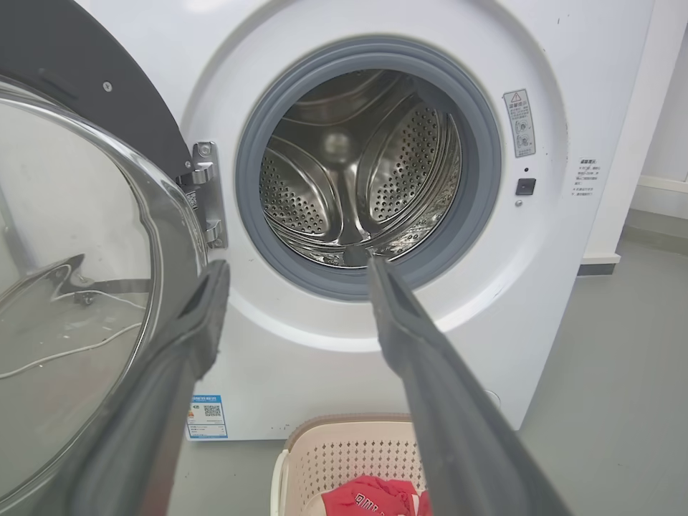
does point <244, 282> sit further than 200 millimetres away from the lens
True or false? true
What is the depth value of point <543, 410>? about 770 millimetres
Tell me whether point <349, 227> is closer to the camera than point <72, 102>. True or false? false
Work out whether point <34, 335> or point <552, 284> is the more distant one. point <552, 284>
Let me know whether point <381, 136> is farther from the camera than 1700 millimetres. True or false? false
